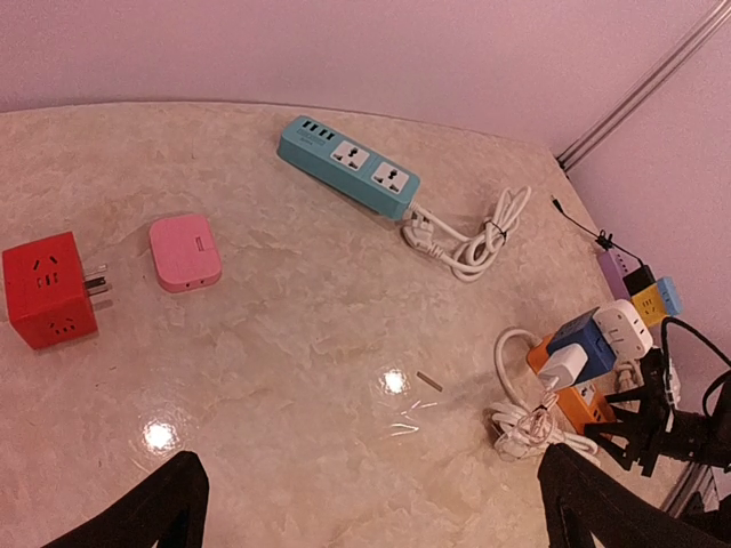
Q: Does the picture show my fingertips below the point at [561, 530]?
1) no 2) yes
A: 1)
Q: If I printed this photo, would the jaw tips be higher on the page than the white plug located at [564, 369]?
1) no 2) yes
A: 1)
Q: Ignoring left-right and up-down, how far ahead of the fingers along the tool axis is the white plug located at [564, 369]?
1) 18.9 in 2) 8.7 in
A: 2)
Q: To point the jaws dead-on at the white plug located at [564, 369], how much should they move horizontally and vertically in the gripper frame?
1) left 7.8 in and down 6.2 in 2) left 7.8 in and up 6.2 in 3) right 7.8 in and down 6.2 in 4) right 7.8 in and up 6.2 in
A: 3)
